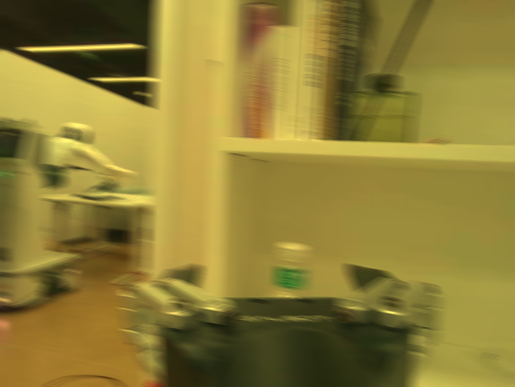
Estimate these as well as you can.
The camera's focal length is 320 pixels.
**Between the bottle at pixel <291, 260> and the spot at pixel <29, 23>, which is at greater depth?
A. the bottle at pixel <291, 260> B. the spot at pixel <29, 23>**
B

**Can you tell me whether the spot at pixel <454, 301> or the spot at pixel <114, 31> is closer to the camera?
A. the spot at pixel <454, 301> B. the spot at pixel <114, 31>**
A

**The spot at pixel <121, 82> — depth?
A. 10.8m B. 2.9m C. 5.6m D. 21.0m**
C

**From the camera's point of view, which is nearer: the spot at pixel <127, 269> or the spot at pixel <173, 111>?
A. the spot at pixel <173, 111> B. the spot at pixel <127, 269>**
A

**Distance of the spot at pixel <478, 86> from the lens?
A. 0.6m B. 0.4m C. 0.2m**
A

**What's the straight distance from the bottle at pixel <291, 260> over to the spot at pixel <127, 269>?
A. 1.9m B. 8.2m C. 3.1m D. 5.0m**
C

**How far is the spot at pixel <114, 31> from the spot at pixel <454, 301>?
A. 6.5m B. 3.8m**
A

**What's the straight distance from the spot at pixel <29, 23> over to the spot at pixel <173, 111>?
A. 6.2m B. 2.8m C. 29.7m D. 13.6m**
A

